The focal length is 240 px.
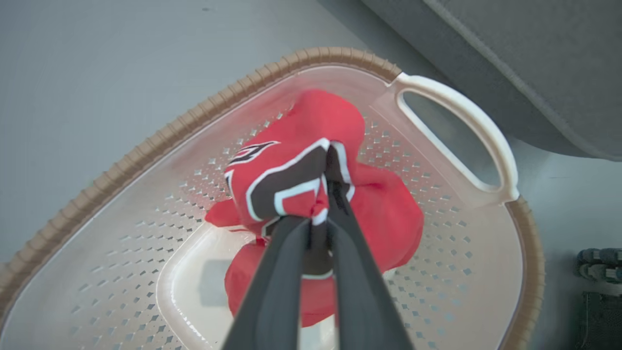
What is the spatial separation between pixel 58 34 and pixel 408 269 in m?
0.52

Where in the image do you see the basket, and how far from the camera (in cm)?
(160, 141), 12.1 cm

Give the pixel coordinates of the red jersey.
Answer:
(286,170)

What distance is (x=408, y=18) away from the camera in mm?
269

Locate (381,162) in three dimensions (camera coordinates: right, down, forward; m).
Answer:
(0.068, -0.005, 0.233)

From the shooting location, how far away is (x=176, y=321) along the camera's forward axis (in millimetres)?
219

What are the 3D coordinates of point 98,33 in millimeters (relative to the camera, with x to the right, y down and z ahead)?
(-280, -178, 296)

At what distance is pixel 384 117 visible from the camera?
19.3 centimetres

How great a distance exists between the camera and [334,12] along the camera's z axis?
36.9 centimetres

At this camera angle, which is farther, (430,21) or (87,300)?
(430,21)

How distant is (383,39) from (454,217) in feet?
0.97

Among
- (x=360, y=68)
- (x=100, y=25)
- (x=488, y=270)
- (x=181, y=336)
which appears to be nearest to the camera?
(x=360, y=68)

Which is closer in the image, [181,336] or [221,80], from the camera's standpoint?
[181,336]

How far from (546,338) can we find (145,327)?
49.9cm

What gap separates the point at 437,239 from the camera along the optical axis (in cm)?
23.3

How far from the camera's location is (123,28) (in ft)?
1.00

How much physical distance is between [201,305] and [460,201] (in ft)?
0.87

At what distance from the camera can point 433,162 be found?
7.66 inches

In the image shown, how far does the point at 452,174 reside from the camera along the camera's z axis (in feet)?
0.62
